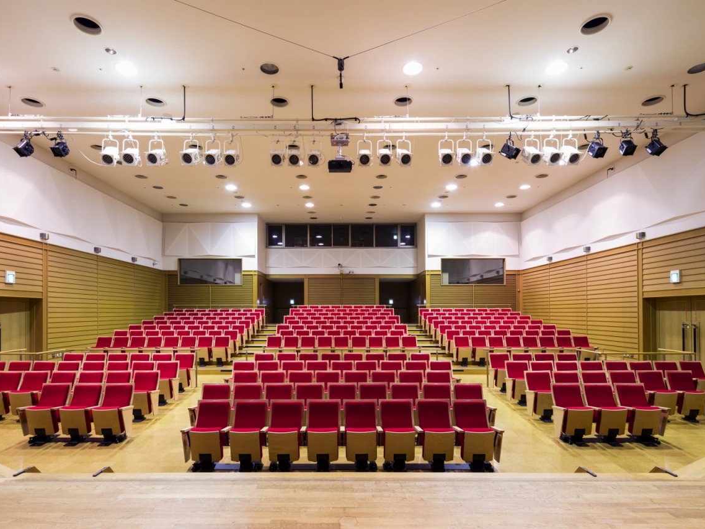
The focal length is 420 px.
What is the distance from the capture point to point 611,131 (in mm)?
7108

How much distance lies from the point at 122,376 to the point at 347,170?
4.55 meters

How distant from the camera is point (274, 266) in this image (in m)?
16.8

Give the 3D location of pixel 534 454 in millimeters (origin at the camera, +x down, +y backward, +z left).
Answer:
(2047, -4595, -1958)

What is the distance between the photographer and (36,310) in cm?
889

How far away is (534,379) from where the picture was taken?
595cm

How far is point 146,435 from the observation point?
5.13 m

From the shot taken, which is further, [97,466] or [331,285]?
[331,285]

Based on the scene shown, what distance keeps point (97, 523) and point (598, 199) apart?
11644mm

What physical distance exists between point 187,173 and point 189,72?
16.5ft

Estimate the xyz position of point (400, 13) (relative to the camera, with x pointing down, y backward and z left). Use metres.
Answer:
(-2.91, -4.91, -0.55)

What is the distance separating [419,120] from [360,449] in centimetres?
509

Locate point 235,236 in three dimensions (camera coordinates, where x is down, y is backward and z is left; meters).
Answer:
(-1.02, -15.44, 4.28)

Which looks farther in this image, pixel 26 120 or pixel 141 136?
pixel 141 136

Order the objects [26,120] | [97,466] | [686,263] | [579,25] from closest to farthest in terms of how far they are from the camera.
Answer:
[97,466] → [579,25] → [26,120] → [686,263]

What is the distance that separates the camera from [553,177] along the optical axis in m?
11.2

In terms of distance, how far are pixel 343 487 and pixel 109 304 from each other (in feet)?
35.3

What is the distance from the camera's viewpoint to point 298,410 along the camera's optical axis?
14.6 feet

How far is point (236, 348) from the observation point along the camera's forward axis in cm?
1023

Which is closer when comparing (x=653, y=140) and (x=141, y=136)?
(x=653, y=140)

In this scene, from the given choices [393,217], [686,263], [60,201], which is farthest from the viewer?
[393,217]

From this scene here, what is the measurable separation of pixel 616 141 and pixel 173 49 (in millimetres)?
8465

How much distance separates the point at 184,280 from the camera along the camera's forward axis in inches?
604
